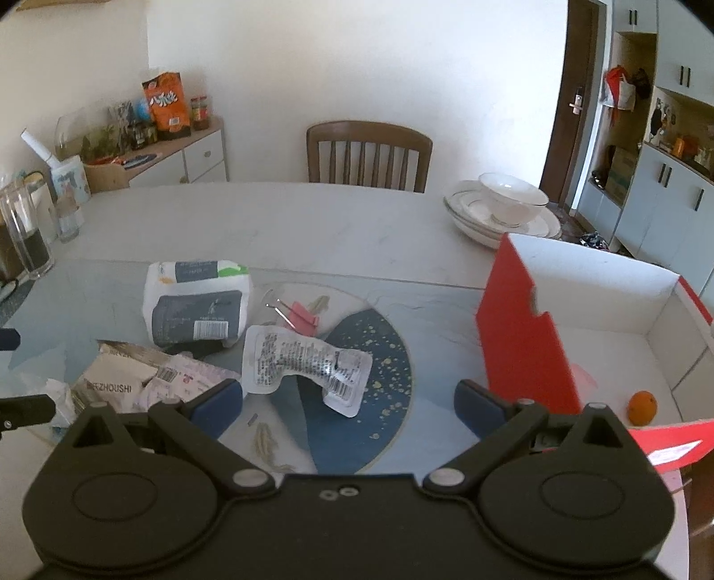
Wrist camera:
Q1. How far apart, point to point, are the tabletop near <313, 223> and the crumpled beige packet near <118, 379>?
A1. About 0.362 m.

Q2. Measure pixel <542, 322> to pixel <612, 428>, straight line.
A2. About 0.154 m.

Q3. Relative to the camera, is the tabletop near <313, 223> farther off than pixel <251, 147>? Reply YES or NO.
A3. NO.

Q4. Is it pixel <542, 322> or pixel <311, 442> that's farther from the camera?
A4. Pixel <311, 442>.

Q5. Estimate the camera's range to the crumpled beige packet near <118, 379>.
A5. About 0.231 m.

Q6. Please tell me the depth of pixel <227, 441> as seen from the camera.
A6. About 0.236 m.

Q7. How far is pixel <227, 441> from pixel <280, 82>?
A7. About 1.219 m.

Q8. How far apart are pixel <311, 442> and pixel <576, 441> in real space, point to point?
A8. About 0.213 m.

